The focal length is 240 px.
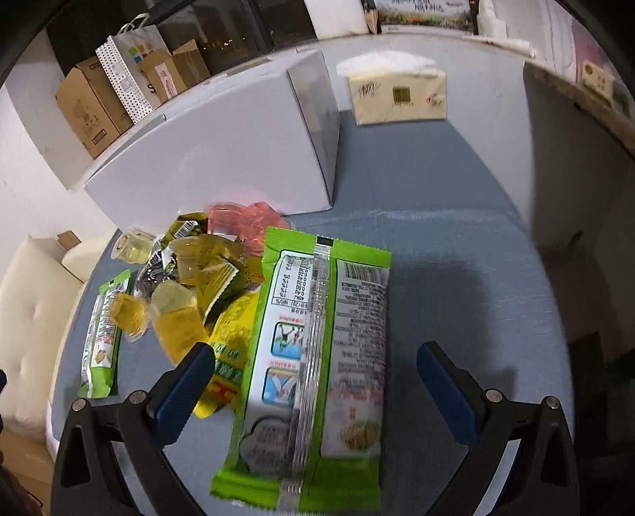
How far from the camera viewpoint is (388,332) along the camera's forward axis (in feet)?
0.435

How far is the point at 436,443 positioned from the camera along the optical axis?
0.296ft

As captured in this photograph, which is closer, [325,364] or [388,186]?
[325,364]

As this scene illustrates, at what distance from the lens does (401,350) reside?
0.409ft

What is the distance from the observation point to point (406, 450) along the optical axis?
0.093 meters

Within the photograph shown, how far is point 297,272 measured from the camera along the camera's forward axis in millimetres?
130

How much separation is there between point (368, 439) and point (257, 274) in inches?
4.67

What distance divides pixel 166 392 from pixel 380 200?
0.195m

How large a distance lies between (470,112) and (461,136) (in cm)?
23.4

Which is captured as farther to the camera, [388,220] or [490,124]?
[490,124]

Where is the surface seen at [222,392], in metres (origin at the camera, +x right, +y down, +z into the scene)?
(-0.047, 0.061, 0.109)

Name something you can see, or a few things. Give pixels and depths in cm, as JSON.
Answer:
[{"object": "yellow packet", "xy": [232, 341], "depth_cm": 12.9}, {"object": "tissue pack", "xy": [398, 97], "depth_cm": 23.7}]

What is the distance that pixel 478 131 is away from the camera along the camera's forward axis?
36.9cm

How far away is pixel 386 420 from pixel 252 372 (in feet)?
0.237

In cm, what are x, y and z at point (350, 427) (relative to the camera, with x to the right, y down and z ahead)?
(1.6, 6.7, 9.1)

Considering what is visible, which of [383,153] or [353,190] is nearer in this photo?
[353,190]

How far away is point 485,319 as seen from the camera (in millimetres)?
118

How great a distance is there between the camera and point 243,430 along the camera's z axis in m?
0.086
